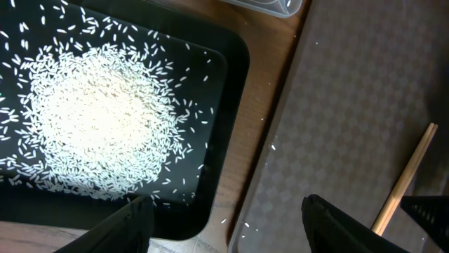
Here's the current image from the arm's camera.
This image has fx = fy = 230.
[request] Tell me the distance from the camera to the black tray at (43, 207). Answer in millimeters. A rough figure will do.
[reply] 196 mm
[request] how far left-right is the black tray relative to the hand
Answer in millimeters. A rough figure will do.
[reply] left: 158 mm
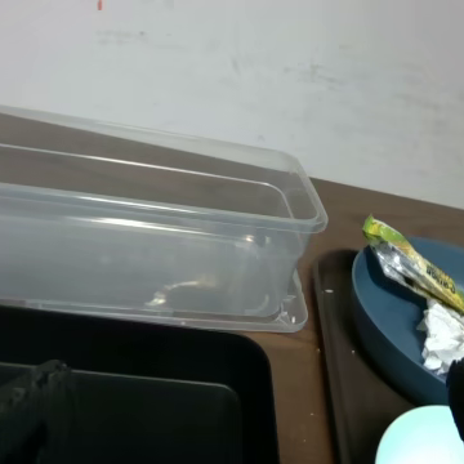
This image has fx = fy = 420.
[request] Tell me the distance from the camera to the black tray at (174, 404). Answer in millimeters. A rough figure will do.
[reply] 264 mm
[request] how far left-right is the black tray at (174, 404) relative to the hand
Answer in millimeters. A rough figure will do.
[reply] left: 53 mm
